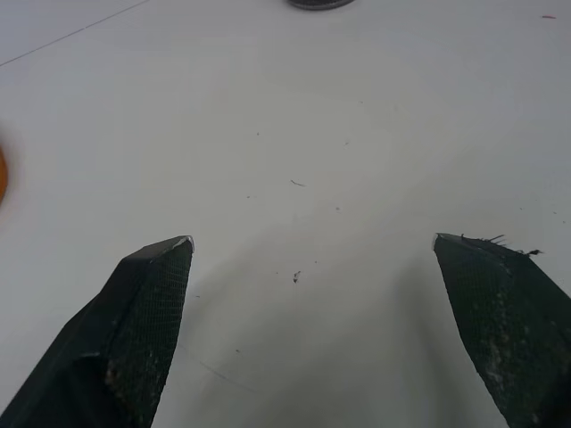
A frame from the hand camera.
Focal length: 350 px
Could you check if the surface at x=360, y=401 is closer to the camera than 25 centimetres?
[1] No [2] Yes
2
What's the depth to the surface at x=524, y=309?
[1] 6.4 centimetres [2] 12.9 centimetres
1
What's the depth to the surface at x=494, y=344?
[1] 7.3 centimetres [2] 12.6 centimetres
1
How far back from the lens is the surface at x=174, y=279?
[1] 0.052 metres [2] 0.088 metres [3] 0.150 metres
2
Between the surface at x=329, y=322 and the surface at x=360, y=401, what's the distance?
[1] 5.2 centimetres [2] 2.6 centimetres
2
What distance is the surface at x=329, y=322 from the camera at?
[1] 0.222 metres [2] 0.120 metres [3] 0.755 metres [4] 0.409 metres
2
